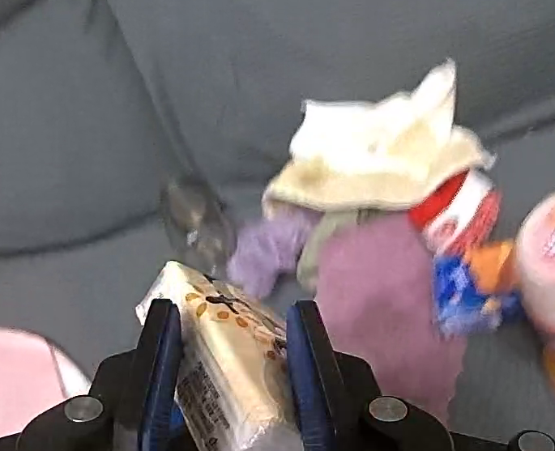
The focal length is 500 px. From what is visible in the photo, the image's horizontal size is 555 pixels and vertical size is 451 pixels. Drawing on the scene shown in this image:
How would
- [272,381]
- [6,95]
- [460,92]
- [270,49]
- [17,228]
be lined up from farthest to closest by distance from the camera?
[17,228]
[6,95]
[270,49]
[460,92]
[272,381]

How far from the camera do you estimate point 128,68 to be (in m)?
0.544

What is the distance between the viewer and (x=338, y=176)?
37.5cm

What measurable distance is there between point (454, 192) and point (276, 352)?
9.97 inches

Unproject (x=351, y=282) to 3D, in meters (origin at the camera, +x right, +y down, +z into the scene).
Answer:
(0.053, 0.042, 0.357)

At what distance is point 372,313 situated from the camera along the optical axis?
0.344 metres

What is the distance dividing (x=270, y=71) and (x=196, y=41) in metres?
0.086

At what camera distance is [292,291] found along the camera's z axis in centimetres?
41.3

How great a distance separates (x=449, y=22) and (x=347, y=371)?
338 mm

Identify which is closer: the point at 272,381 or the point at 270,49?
the point at 272,381

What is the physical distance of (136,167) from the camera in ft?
1.927

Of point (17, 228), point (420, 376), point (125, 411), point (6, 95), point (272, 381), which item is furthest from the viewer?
point (17, 228)

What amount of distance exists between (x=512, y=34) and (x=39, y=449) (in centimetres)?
39.7

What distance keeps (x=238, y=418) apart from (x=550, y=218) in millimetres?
167

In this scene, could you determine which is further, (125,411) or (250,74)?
(250,74)

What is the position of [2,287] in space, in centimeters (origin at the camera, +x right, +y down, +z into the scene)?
(-43.3, 10.5, 70.7)

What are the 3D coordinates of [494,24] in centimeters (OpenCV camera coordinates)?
(17.3, -15.2, 34.1)

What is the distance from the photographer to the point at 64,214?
639 mm

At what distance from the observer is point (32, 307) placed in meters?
0.615

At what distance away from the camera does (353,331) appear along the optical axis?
33.9 cm

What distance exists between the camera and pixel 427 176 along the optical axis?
368 millimetres

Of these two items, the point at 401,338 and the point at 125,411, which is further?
the point at 401,338

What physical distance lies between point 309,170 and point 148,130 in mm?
276
